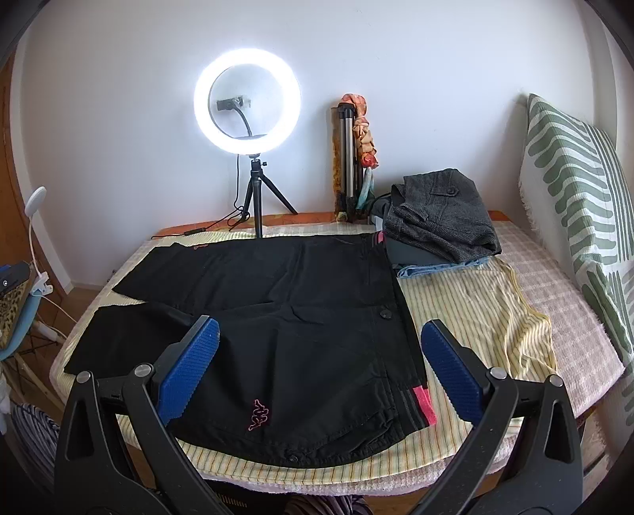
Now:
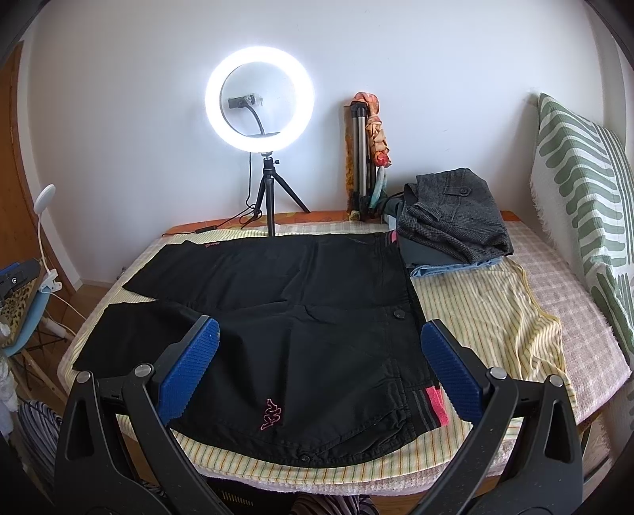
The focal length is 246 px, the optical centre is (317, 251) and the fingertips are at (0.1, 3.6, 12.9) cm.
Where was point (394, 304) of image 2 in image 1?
[381, 304]
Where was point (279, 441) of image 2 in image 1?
[267, 441]
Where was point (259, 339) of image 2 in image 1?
[247, 339]
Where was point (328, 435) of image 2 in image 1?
[316, 435]
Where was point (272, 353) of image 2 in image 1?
[260, 354]
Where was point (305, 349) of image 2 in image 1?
[292, 349]
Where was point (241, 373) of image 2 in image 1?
[229, 374]
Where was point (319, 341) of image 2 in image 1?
[307, 341]
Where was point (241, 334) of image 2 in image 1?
[228, 335]
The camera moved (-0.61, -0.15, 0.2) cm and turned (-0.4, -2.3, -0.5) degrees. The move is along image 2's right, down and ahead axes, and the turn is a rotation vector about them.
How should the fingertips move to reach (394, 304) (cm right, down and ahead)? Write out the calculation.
Match in image 1: (381, 304)
Lens distortion: small
Without the rotation = (381, 304) rotated by (0.4, 2.3, 0.5) degrees = (391, 303)
Parallax in x = 391 − 394 = -3 px, too small to triangulate
Estimated depth ≈ 35.5 cm
Right of the camera ≈ 11.7 cm
Down from the camera ≈ 8.1 cm
Offset = (right, down, depth) − fingertips = (11.7, 8.1, 35.5) − (0.1, 3.6, 12.9) = (11.6, 4.5, 22.6) cm
Is that point where the fingertips would close? no
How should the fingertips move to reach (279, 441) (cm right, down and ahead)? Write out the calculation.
Match in image 1: (267, 441)
Lens distortion: too large to triangulate
Estimated depth ≈ 19.8 cm
Right of the camera ≈ -4.0 cm
Down from the camera ≈ 19.9 cm
Offset = (right, down, depth) − fingertips = (-4.0, 19.9, 19.8) − (0.1, 3.6, 12.9) = (-4.1, 16.3, 6.9) cm
Is that point where the fingertips would close? no
